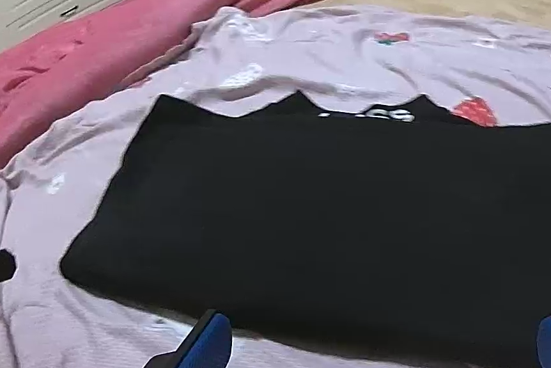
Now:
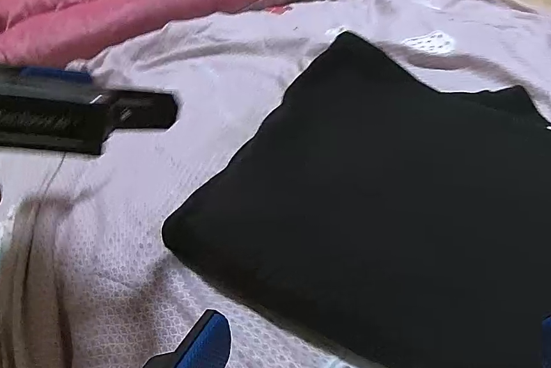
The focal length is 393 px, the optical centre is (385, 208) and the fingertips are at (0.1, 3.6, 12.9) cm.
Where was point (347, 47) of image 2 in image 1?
[163, 107]
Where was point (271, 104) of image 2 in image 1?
[117, 166]
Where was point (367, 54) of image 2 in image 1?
[178, 108]
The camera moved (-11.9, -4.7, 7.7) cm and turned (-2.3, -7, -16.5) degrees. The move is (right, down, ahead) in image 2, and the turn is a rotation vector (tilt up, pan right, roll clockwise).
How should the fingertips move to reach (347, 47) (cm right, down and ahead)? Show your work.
Match in image 1: (163, 107)
Lens distortion: too large to triangulate
Depth by eye ~ 29.0 cm
Right of the camera ~ -3.0 cm
Down from the camera ~ -12.6 cm
From the fingertips = (right, down, depth) - fingertips = (-3.0, -12.6, 29.0) - (0.1, 3.6, 12.9) = (-3.1, -16.2, 16.1) cm
Between the fingers? no
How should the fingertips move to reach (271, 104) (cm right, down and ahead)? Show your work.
Match in image 1: (117, 166)
Lens distortion: too large to triangulate
Depth by eye ~ 31.1 cm
Right of the camera ~ -9.5 cm
Down from the camera ~ -8.7 cm
From the fingertips = (right, down, depth) - fingertips = (-9.5, -8.7, 31.1) - (0.1, 3.6, 12.9) = (-9.6, -12.3, 18.2) cm
Between the fingers? no
